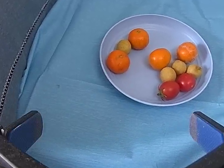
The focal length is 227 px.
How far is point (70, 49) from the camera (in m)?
0.407
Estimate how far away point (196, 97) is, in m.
0.349
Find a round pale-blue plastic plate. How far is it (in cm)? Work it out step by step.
Position in the image: (187, 28)
Edges: (99, 60), (212, 60)
Apparent size = 212 - 99 = 113 px
Real size ≈ 19.4 cm
Depth = focal length · real size / apparent size = 227 · 19.4 / 113 = 39.0 cm
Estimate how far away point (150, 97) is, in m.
0.346
